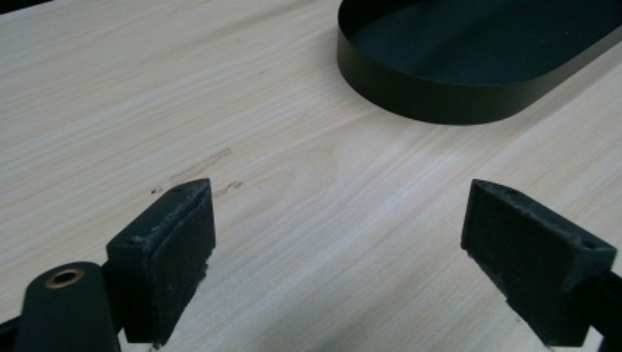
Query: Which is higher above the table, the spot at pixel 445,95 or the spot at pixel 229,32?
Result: spot at pixel 445,95
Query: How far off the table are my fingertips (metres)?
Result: 0.05
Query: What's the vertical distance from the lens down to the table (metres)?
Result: 0.15
